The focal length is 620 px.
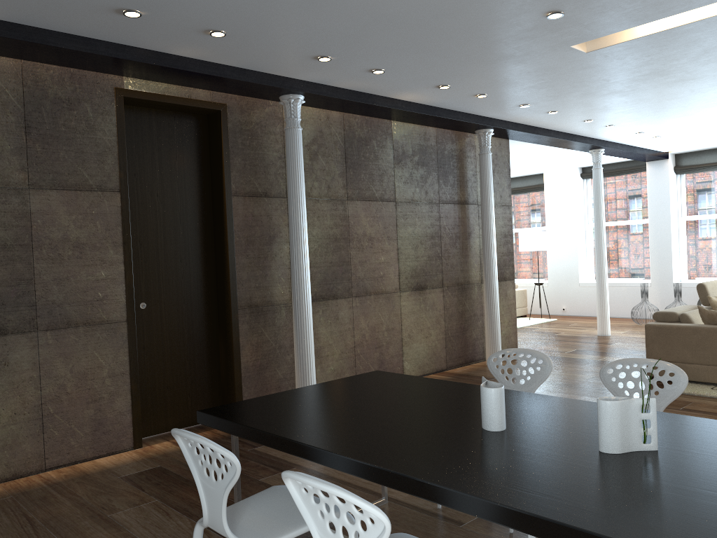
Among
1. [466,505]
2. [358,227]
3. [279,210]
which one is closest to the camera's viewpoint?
[466,505]

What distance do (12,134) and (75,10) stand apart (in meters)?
1.06

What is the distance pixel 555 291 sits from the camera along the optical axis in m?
12.8

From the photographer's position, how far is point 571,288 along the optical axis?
41.3 ft

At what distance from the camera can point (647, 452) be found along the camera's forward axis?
204 centimetres

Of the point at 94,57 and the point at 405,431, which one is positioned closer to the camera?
the point at 405,431

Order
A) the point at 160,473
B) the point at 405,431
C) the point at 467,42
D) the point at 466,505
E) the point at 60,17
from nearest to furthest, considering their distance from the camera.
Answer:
the point at 466,505 → the point at 405,431 → the point at 60,17 → the point at 160,473 → the point at 467,42

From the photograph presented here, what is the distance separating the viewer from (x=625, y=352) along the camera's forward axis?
8142 mm

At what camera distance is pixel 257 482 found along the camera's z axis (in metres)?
4.00

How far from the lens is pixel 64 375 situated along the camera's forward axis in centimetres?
449

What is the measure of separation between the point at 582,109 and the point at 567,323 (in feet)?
17.3

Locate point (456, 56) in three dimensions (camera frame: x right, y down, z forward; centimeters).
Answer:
(80, -172, 502)

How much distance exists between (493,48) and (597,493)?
3.94 m

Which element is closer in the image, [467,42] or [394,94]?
[467,42]

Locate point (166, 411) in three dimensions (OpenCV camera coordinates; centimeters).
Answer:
(-163, 121, 527)

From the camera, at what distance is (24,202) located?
14.2 feet

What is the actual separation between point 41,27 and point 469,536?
400 cm

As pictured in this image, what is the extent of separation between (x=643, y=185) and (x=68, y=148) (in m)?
10.5

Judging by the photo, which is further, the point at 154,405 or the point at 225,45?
the point at 154,405

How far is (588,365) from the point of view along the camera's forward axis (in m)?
7.36

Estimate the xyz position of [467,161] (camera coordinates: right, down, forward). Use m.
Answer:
(1.37, -1.35, 7.79)

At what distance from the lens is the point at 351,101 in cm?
592

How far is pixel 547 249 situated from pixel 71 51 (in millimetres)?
9445
